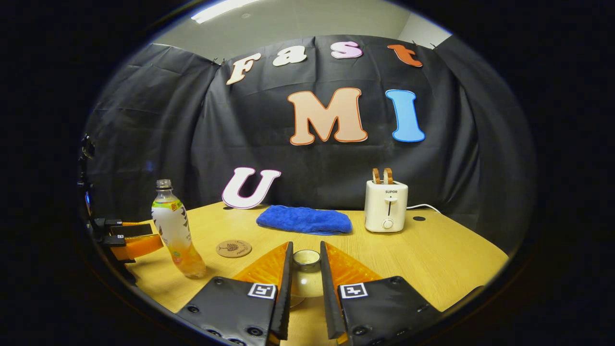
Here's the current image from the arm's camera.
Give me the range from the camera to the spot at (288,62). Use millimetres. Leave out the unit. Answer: 748
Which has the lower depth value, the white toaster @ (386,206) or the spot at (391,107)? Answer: white toaster @ (386,206)
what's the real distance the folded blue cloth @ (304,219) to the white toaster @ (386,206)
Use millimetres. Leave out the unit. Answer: 278
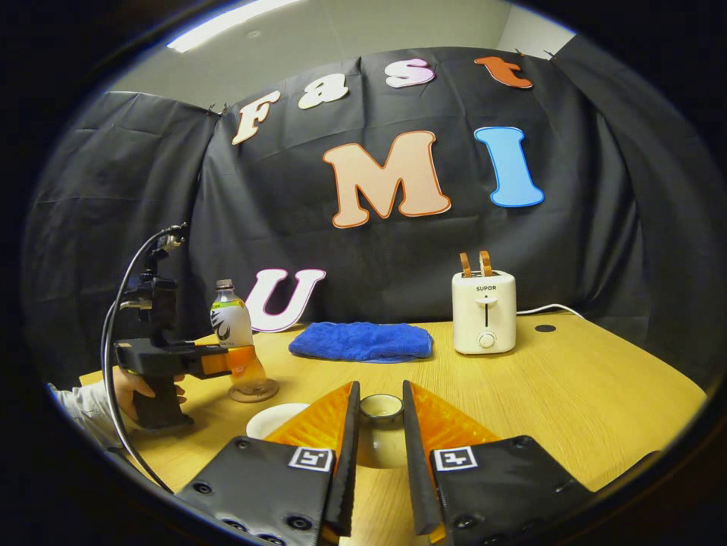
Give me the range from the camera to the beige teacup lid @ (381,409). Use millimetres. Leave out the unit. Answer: 123
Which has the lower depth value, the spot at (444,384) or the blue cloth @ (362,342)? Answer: spot at (444,384)
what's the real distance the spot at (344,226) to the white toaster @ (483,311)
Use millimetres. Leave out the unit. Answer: 554
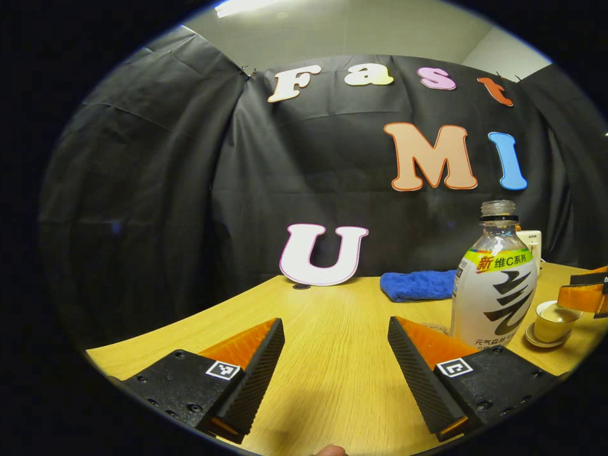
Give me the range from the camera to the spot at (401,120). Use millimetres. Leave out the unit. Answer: 654
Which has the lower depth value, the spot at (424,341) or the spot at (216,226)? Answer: spot at (424,341)
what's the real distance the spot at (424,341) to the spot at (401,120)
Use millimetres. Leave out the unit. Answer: 876
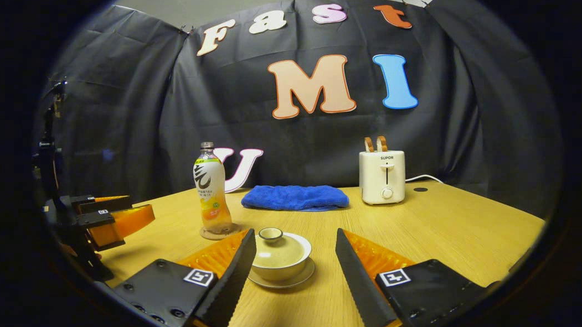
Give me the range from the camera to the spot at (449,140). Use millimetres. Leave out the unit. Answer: 535
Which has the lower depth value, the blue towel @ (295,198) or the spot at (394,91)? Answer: blue towel @ (295,198)
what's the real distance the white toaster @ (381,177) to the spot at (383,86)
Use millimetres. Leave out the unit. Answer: 510
